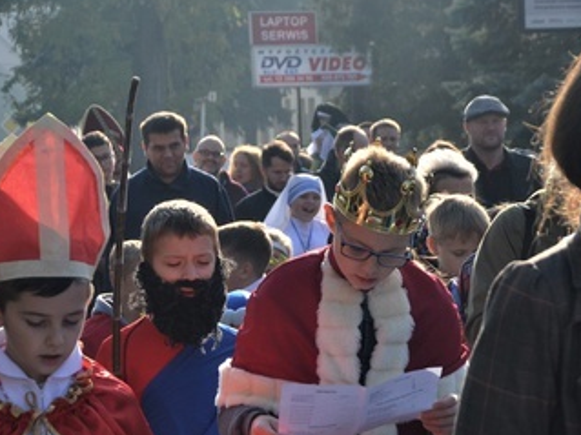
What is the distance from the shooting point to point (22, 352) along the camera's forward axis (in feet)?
17.0

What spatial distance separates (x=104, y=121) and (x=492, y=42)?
904 inches

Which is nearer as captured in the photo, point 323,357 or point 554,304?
point 554,304

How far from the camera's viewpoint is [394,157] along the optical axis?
5826mm

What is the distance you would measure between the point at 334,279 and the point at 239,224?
3268mm

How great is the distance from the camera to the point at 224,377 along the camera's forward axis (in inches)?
235

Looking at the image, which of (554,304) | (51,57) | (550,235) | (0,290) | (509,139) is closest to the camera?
(554,304)

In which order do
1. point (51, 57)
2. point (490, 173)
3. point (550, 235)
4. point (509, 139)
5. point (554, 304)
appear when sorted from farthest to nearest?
point (51, 57)
point (509, 139)
point (490, 173)
point (550, 235)
point (554, 304)

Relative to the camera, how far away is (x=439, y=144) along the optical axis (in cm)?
1183

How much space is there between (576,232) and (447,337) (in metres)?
2.24

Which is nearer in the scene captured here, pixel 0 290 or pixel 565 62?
pixel 0 290

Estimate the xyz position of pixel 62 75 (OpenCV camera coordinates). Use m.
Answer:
(-6.09, -3.80, 52.54)

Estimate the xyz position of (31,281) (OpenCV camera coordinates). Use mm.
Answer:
(-683, 169, 5167)

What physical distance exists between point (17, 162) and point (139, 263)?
2.19 meters

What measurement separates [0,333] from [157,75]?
48045 millimetres

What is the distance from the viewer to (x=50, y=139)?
5284mm

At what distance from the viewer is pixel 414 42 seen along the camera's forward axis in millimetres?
40041

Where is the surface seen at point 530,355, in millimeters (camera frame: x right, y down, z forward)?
(445, 256, 3570)

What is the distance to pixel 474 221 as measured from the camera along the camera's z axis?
8.85m

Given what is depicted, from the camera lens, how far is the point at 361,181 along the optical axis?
18.8 ft

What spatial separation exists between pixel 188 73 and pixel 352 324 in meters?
48.8

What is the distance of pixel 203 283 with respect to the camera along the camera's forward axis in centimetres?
710

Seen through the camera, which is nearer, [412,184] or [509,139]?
[412,184]
